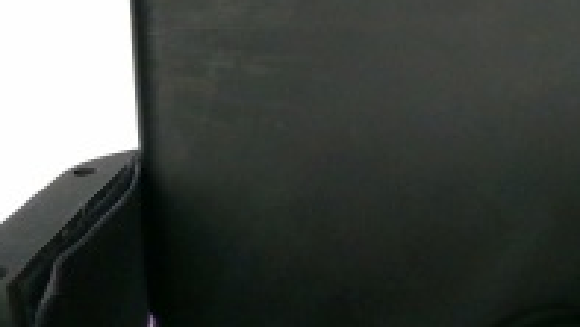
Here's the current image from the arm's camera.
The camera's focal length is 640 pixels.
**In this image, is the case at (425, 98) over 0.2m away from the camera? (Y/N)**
N

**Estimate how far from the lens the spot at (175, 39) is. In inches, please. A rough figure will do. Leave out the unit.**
3

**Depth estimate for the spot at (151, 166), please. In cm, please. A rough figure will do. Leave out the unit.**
8

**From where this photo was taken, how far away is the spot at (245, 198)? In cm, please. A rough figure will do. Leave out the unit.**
8

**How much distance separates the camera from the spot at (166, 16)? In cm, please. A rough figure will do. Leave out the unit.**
8

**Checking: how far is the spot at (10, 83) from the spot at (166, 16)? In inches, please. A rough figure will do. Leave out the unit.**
5

